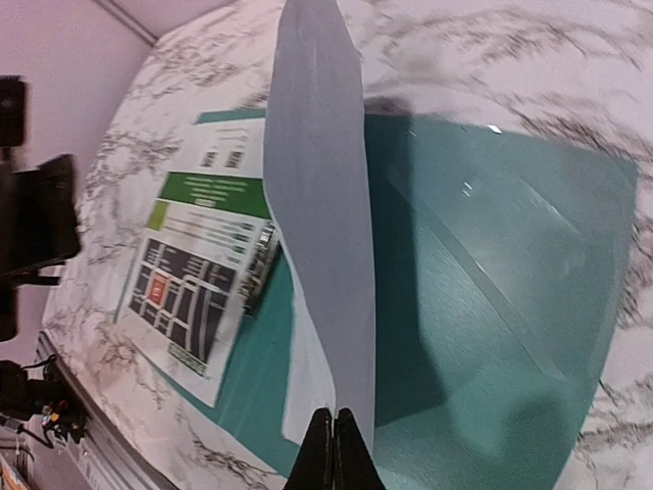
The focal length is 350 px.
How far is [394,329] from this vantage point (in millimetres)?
230

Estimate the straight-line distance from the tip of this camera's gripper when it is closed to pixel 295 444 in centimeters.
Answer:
17.6

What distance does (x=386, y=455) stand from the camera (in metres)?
0.204

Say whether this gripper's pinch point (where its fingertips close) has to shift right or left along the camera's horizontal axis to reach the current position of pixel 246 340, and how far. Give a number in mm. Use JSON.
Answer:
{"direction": "left", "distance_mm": 70}

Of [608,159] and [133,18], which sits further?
[133,18]

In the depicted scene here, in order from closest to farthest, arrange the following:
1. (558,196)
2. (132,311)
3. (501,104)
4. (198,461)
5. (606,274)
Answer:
(606,274)
(558,196)
(501,104)
(198,461)
(132,311)

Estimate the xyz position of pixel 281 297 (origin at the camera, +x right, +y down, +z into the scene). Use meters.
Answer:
(-0.038, 0.044, 0.279)

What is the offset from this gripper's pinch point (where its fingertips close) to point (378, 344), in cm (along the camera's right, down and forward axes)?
(3.3, 1.7, 13.8)

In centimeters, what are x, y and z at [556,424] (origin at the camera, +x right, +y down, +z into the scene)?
(14.0, 11.1, 16.2)

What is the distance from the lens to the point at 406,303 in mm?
232

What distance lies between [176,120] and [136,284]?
245mm

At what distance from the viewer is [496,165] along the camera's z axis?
229 millimetres

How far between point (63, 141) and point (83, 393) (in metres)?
0.506

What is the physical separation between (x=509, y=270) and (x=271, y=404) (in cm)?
20.3

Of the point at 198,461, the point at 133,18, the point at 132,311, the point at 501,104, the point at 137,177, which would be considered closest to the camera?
the point at 501,104

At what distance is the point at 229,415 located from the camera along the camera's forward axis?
0.269 m

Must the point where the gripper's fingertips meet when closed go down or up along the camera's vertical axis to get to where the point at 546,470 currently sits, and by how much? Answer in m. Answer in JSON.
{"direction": "down", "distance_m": 0.088}

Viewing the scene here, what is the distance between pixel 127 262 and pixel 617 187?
1.731 feet

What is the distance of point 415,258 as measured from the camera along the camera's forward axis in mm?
238

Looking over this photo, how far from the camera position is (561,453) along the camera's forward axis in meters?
0.153

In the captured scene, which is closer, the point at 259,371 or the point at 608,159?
the point at 608,159

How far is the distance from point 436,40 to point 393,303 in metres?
0.253

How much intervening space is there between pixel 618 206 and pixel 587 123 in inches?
2.79

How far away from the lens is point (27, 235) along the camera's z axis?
0.166 metres

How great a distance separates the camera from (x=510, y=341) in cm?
19.2

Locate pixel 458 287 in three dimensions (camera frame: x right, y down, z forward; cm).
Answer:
(8.6, 2.9, 21.8)

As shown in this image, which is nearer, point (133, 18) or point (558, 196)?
point (558, 196)
